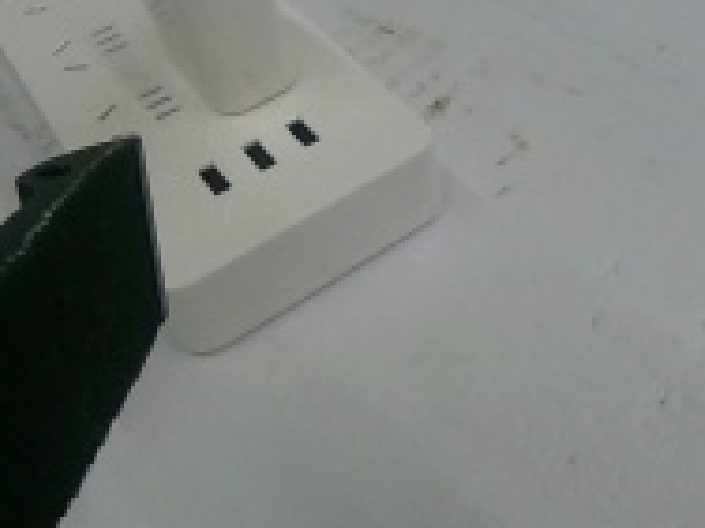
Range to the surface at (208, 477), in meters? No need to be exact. Roughly 0.20 meters from the viewpoint.
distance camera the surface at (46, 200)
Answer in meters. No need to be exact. 0.09 meters.
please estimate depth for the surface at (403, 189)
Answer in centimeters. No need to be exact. Approximately 22 centimeters.
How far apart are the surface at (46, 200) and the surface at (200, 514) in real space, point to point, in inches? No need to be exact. roughly 5 inches
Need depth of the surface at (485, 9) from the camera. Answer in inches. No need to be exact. 12 inches.
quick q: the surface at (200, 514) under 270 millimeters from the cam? yes
